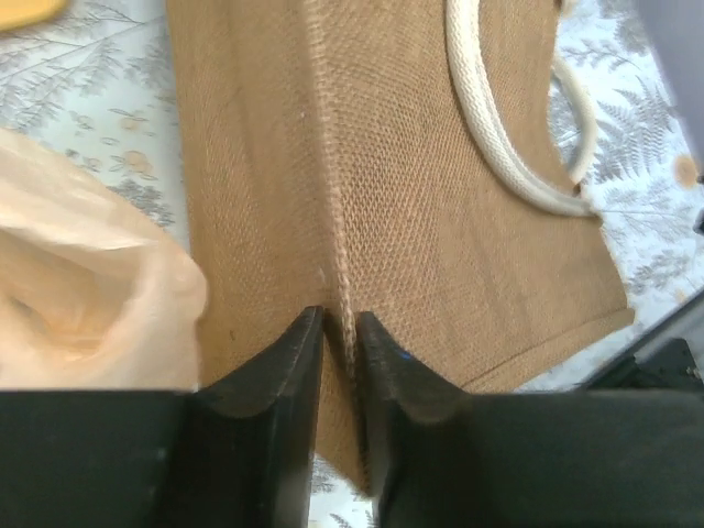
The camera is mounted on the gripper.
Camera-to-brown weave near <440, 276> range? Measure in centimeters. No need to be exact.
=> 19 centimeters
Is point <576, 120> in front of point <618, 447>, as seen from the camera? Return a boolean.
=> False
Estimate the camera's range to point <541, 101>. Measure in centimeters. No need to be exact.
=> 29 centimeters
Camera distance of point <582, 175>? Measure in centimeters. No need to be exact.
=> 41 centimeters
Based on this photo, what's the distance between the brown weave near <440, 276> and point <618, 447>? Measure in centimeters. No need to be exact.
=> 17 centimeters
